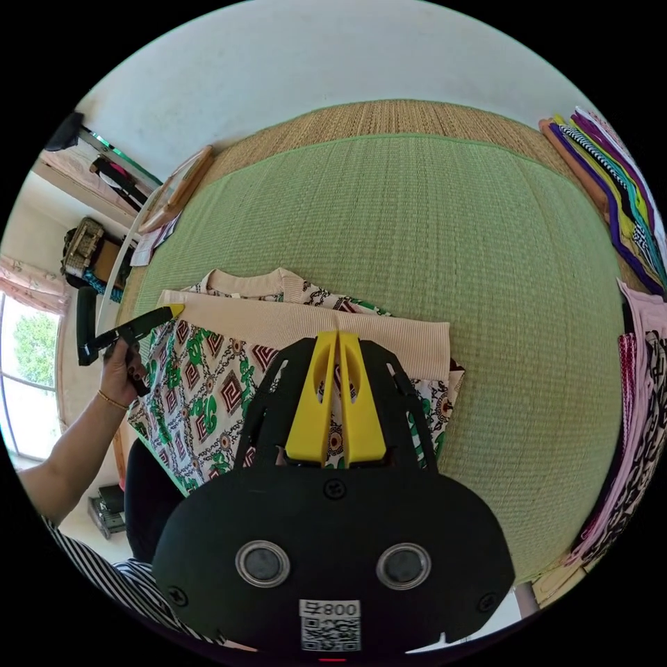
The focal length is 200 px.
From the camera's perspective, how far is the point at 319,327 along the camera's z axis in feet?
0.902

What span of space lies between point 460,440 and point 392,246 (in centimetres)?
28.8

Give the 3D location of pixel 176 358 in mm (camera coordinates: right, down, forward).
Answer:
(-388, 45, 394)

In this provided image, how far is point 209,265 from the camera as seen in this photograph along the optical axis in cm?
41.3

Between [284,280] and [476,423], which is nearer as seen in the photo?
[476,423]

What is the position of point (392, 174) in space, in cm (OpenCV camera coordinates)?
(12.2, -33.0, 29.0)

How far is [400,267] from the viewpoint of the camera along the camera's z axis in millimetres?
260

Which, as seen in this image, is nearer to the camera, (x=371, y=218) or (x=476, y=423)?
(x=476, y=423)

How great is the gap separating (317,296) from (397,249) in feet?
0.463

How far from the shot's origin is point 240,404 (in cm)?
30.4

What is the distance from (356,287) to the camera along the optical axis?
0.277 meters

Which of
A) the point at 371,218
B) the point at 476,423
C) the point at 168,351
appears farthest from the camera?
the point at 168,351

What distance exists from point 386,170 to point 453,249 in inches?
9.00

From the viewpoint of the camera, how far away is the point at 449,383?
212 mm

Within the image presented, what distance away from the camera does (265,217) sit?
373mm

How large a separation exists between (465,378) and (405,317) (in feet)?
0.369

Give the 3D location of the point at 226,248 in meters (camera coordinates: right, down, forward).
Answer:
(-0.252, -0.222, 0.400)

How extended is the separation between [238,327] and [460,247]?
392 mm

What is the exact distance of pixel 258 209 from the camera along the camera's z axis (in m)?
0.388

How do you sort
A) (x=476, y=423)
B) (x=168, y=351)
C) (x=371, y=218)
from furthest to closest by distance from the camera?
(x=168, y=351)
(x=371, y=218)
(x=476, y=423)

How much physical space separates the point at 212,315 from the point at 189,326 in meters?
0.093

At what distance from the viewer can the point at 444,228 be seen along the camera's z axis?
9.64 inches

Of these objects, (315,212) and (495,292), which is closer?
(495,292)
